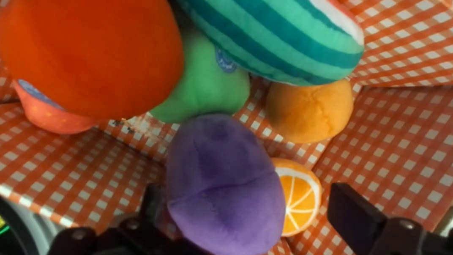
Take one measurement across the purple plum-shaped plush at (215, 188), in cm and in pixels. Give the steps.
True size ≈ 5.7 cm
Edges: (165, 201), (277, 174)
Size in the image = √((277 - 165)² + (201 - 174)²) = 115 px
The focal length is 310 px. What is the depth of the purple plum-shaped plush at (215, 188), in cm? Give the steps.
Distance = focal length · true size / size in the image = 310 · 5.7 / 115 = 15.4 cm
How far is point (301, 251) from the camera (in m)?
0.23
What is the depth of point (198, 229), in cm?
14.0
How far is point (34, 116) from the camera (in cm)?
18.2
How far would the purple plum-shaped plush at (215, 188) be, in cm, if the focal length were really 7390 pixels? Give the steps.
Distance = focal length · true size / size in the image = 7390 · 5.7 / 115 = 366.3 cm
